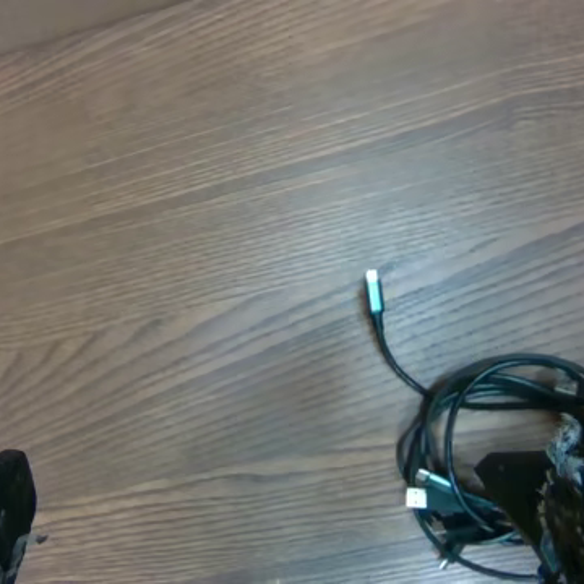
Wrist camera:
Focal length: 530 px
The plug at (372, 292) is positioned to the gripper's right.
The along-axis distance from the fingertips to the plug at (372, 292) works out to 10.9 in.
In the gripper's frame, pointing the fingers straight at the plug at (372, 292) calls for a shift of 2.3 in right and 3.8 in down.
